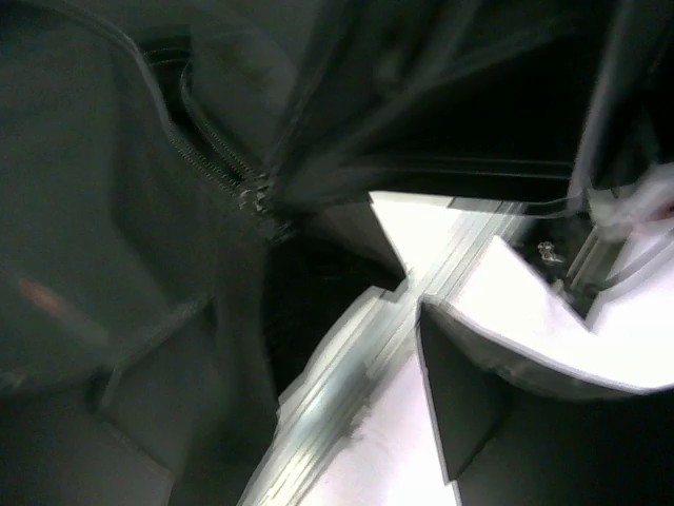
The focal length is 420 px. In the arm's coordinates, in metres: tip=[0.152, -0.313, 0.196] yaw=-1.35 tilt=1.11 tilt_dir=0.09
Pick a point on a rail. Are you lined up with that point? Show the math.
Rail: at (348, 369)
Where the gripper would land if lowered vertically: (264, 325)
Gap right in the picture ≈ 0.068 m
Gap up in the picture ≈ -0.034 m
Picture right, in the arm's axes = (cos(yaw), sin(yaw)) = (cos(-1.35), sin(-1.35)) = (0.219, -0.976)
Picture up, in the arm's axes = (-sin(yaw), cos(yaw)) = (0.976, 0.219)
Move = gap right × picture right + gap up × picture up = 0.068 × (0.219, -0.976) + (-0.034) × (0.976, 0.219) = (-0.018, -0.074) m
New position = tip + move = (0.152, -0.313) + (-0.018, -0.074) = (0.134, -0.387) m
Distance to move = √((-0.018)² + (-0.074)²) = 0.076 m
Lined up (within 0.02 m)? 0.076 ≥ 0.02, so no
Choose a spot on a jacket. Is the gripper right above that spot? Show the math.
Jacket: at (96, 233)
Where the gripper would land if lowered vertically: (264, 325)
Gap right in the picture ≈ -0.124 m
Gap up in the picture ≈ 0.064 m
Picture right, in the arm's axes = (cos(yaw), sin(yaw)) = (cos(-1.35), sin(-1.35)) = (0.219, -0.976)
Picture up, in the arm's axes = (-sin(yaw), cos(yaw)) = (0.976, 0.219)
Move = gap right × picture right + gap up × picture up = -0.124 × (0.219, -0.976) + 0.064 × (0.976, 0.219) = (0.035, 0.135) m
New position = tip + move = (0.152, -0.313) + (0.035, 0.135) = (0.187, -0.178) m
Distance to move = √(0.035² + 0.135²) = 0.139 m
Lined up (within 0.02 m)? 0.139 ≥ 0.02, so no
